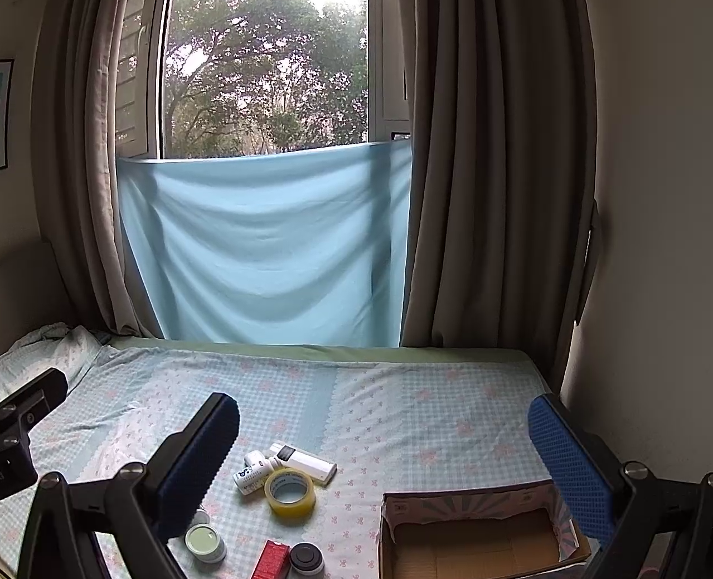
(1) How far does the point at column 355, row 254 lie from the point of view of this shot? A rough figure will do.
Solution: The depth is 1201 millimetres.
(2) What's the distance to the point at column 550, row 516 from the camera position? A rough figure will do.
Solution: 455 millimetres, roughly.
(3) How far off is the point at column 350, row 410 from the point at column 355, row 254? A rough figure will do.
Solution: Around 575 millimetres.
